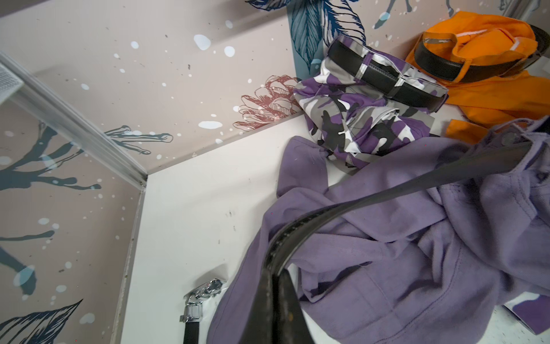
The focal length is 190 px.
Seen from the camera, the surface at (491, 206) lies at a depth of 0.242 m.
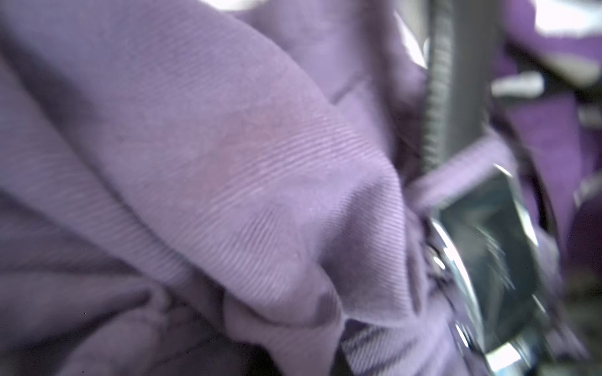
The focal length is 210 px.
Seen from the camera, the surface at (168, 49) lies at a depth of 0.057 m.
